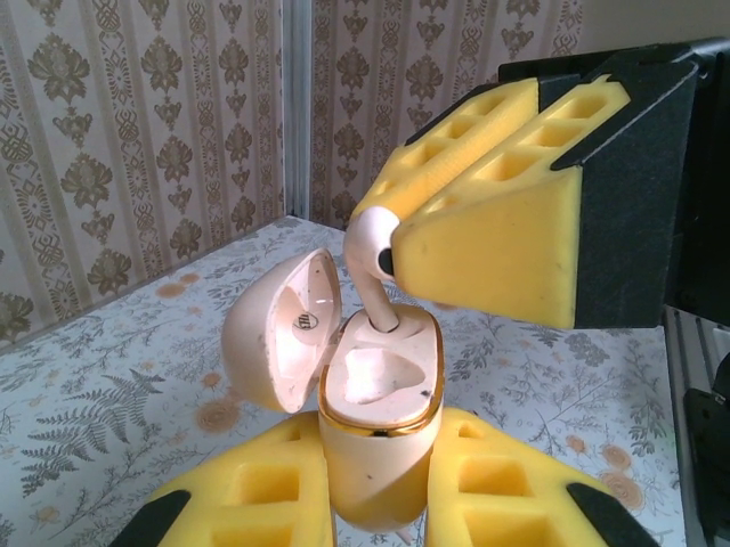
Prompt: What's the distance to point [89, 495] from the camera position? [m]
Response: Around 0.373 m

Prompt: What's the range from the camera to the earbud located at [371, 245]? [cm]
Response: Around 9.5 cm

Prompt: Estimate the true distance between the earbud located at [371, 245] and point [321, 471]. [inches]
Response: Around 1.8 in

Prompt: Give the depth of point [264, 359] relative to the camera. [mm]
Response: Around 68 mm

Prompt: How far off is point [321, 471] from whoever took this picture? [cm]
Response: Around 6.8 cm

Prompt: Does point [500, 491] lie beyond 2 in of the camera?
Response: Yes

